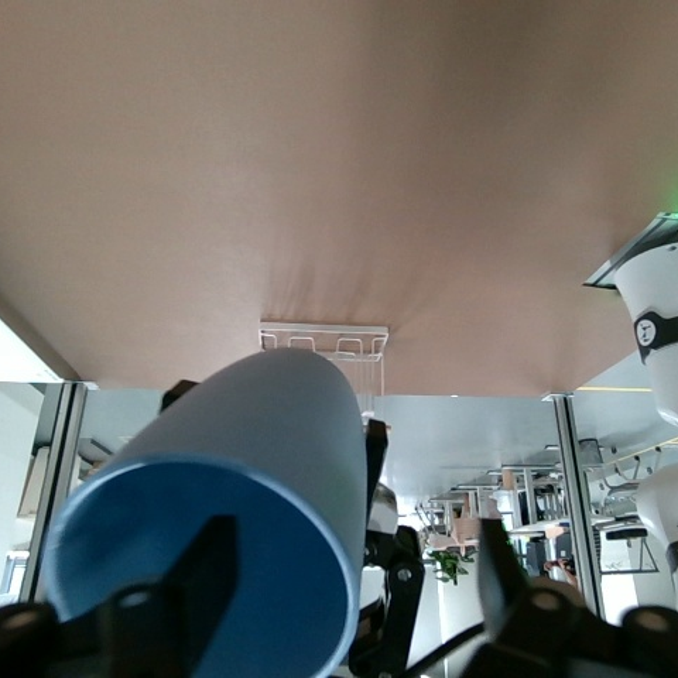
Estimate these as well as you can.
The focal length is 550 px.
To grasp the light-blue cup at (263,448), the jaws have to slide left.
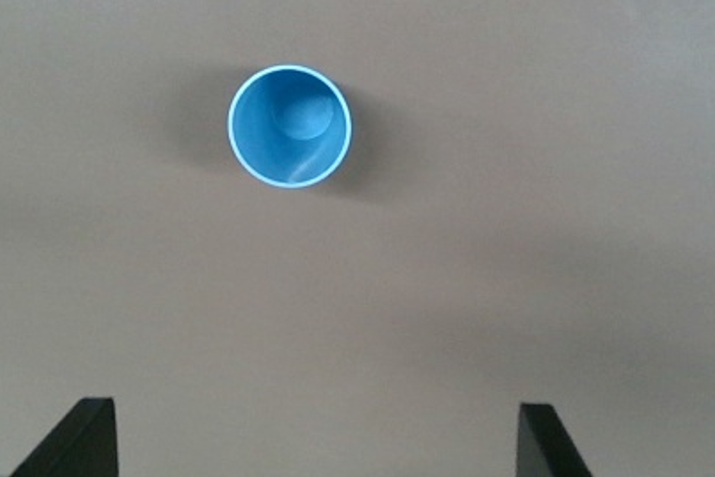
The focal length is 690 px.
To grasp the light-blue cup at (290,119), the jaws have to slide left.
